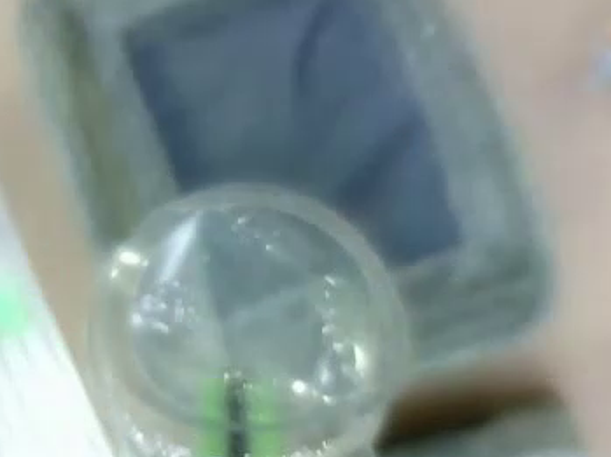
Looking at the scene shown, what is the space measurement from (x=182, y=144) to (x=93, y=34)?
0.097 meters

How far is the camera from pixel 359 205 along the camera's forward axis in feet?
1.272

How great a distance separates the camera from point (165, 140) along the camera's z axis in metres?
0.401

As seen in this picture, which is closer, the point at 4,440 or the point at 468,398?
the point at 468,398

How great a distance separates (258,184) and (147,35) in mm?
122

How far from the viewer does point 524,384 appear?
0.390 m

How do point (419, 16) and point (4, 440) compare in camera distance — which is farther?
point (4, 440)

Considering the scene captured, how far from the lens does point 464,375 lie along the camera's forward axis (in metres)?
0.395

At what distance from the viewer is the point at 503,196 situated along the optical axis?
36.9 centimetres

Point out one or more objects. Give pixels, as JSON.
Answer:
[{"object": "bottle", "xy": [242, 326]}]

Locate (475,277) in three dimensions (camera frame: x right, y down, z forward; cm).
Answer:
(10.2, 2.8, 37.5)

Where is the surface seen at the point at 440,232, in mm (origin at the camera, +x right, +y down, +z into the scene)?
(82, 2, 383)

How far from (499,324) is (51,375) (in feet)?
1.480

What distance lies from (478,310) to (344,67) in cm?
16.2

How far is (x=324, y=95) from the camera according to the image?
0.384 m

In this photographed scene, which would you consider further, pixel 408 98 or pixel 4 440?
pixel 4 440

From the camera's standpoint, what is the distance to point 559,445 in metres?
0.309

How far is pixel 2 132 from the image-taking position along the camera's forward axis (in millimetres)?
422
